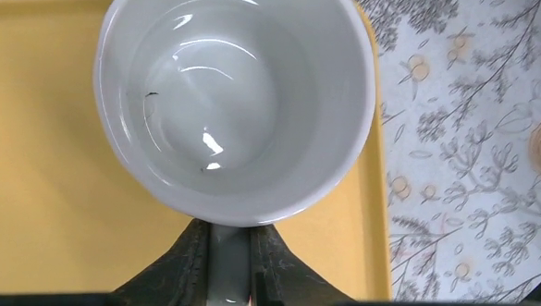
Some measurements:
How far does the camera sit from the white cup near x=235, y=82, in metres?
0.153 m
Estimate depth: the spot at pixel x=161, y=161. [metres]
0.138 m
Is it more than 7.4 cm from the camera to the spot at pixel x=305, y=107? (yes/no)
yes
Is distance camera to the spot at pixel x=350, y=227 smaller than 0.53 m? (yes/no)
yes
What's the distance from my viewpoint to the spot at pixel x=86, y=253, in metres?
0.195 m
